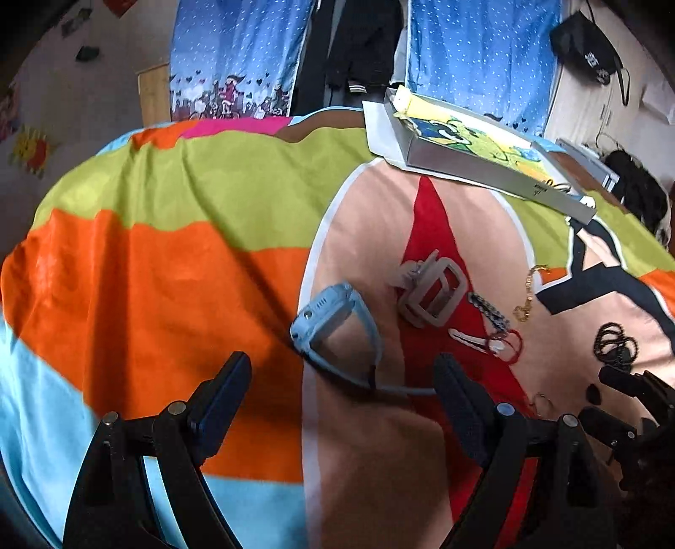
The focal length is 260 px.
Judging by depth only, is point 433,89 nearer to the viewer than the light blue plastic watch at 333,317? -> no
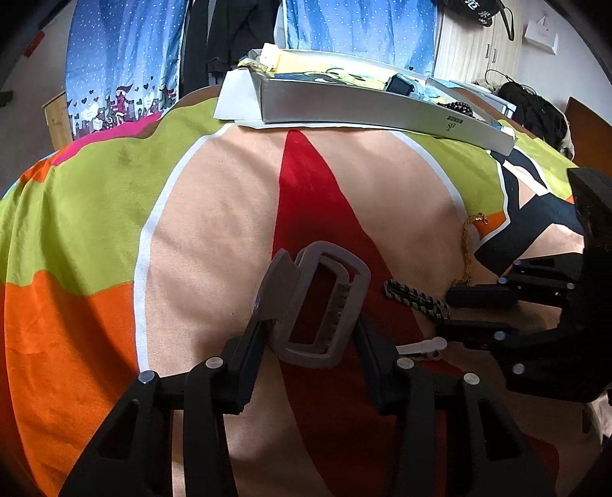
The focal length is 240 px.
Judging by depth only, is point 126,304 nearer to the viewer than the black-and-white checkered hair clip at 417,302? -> yes
